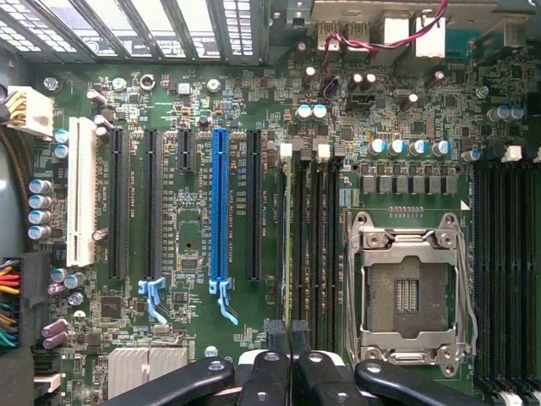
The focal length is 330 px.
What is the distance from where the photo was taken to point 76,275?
0.198 m

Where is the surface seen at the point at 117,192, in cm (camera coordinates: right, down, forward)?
(-9.1, -0.9, 20.0)

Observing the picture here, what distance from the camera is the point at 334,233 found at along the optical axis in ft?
0.677

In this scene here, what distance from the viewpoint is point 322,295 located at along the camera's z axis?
20.5cm

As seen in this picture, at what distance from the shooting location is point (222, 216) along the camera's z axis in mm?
201

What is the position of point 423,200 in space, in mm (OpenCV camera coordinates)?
(98, -4, 211)

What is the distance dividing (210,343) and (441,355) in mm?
143

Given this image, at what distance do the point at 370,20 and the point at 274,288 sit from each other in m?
0.169

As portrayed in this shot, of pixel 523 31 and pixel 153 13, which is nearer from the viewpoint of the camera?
pixel 153 13

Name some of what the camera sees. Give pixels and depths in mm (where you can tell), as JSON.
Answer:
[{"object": "socket", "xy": [409, 291], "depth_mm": 207}, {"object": "ram", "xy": [286, 244]}]

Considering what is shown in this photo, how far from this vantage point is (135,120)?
20.6cm

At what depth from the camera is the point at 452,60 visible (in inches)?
8.40

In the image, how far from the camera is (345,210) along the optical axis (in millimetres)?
209

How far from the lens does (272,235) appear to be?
208 millimetres

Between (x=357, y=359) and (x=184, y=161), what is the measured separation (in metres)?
0.161

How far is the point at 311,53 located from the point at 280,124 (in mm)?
48

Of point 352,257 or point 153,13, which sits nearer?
point 153,13
